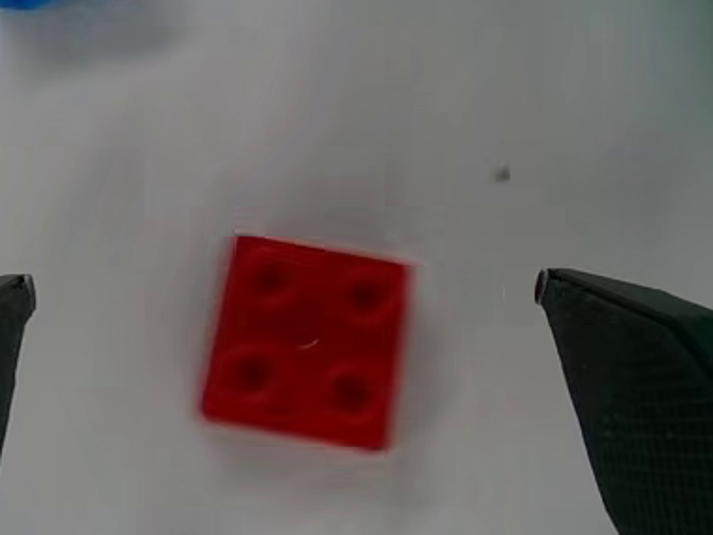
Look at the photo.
What is the true 3D distance from point (x=406, y=483) to point (x=299, y=141) in centimeters? Tell me briefly. Answer: ~6.5 centimeters
Check: point (x=299, y=141) nearer than 9 centimeters to camera? Write 1 for yes and 0 for no. Answer: 0
does point (x=383, y=481) sit further than 20 centimeters away from the lens
Write 1 for yes and 0 for no. Answer: 0
Looking at this photo, what's the depth of point (x=87, y=177) in centimeters? Tell me briefly. Answer: I'd estimate 13.6 centimeters.
Find the distance between point (x=188, y=425) and the camera. Answer in centimeters. Tell me briefly. Answer: Maybe 12.4 centimeters.
What's the distance between point (x=87, y=177) and point (x=242, y=443) in centimeters? Tell me briefly. Answer: Looks like 5.8 centimeters.
please estimate depth for point (x=235, y=117)
Answer in centimeters. Tell me briefly. Answer: Looks like 14.3 centimeters.
